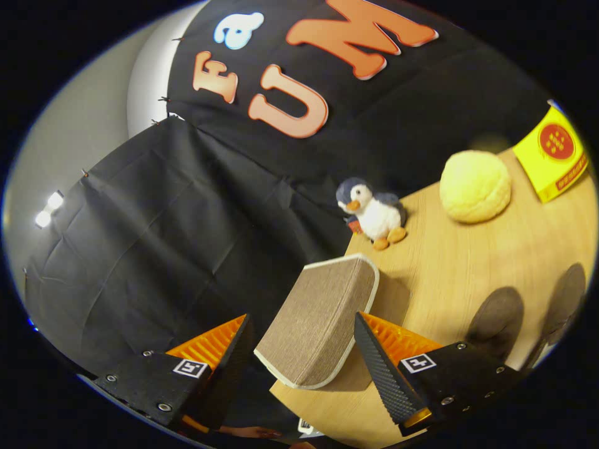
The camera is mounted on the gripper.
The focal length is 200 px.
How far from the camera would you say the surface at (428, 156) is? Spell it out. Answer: fifty-four centimetres
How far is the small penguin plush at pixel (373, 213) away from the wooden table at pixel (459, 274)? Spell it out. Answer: twenty-nine centimetres
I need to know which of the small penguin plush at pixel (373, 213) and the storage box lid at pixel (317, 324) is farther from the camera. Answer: the small penguin plush
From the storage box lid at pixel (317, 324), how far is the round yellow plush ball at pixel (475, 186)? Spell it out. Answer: thirty-nine centimetres
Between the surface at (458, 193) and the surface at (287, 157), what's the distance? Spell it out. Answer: seventy-eight centimetres
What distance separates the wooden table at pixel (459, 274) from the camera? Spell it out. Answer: twenty-nine centimetres
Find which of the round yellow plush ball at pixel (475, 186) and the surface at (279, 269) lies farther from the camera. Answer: the surface at (279, 269)
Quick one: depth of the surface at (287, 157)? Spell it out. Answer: ninety-three centimetres
